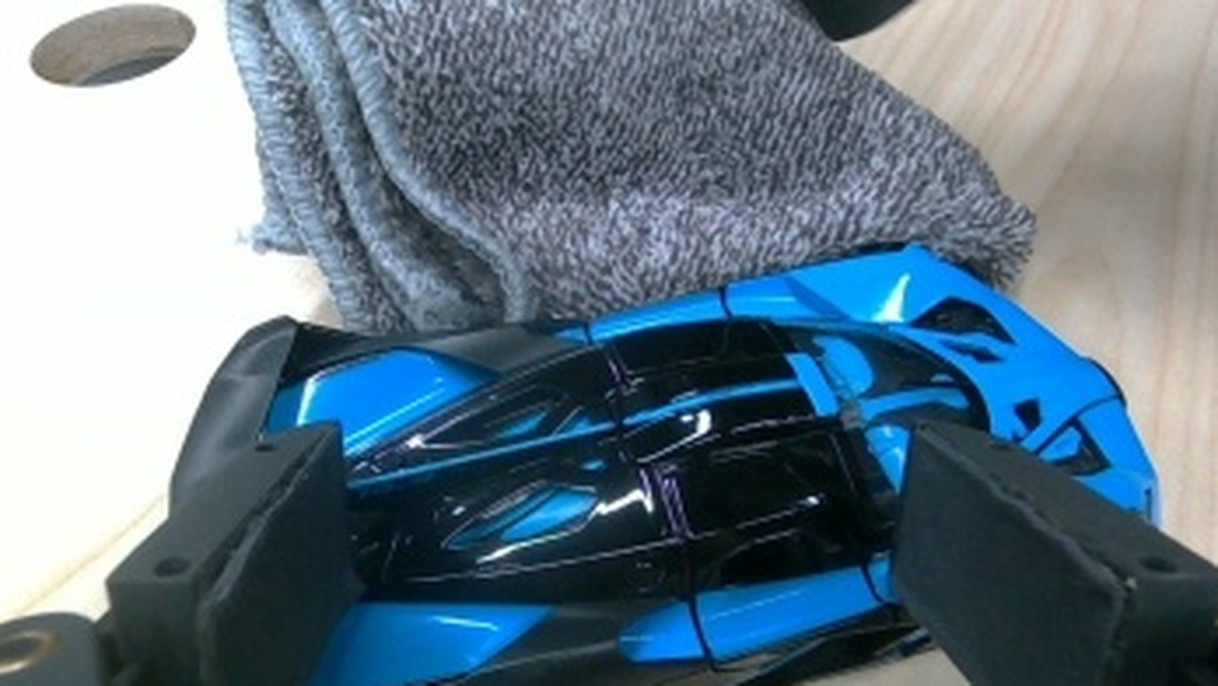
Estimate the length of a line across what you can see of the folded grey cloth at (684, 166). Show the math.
Actual size: about 14.4 cm
Edges: (260, 166), (985, 166)
Size in pixels = 985 - 260 = 725 px
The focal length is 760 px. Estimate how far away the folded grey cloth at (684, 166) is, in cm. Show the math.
Distance = focal length * actual size / size in pixels = 760 * 14.4 / 725 = 15.1 cm
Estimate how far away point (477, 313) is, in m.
0.144
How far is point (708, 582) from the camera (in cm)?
10.4
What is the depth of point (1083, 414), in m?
0.103
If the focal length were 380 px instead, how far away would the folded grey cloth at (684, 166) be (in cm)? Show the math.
Distance = focal length * actual size / size in pixels = 380 * 14.4 / 725 = 7.5 cm
